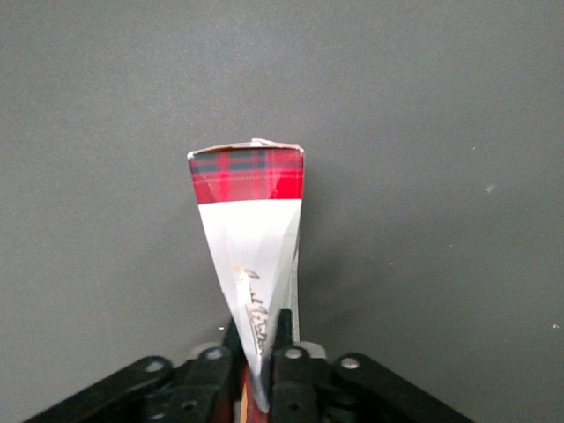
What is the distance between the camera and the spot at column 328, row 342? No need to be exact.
Approximately 10 in.
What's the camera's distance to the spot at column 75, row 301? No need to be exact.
Approximately 9 in.
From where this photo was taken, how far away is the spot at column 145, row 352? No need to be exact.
Approximately 10 in.
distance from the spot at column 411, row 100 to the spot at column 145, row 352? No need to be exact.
Approximately 10 in.
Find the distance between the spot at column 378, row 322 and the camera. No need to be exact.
Approximately 10 in.
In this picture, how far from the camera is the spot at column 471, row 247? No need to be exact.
Approximately 9 in.
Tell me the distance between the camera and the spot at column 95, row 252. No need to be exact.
Approximately 9 in.
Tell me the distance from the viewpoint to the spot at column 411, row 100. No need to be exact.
Approximately 9 in.
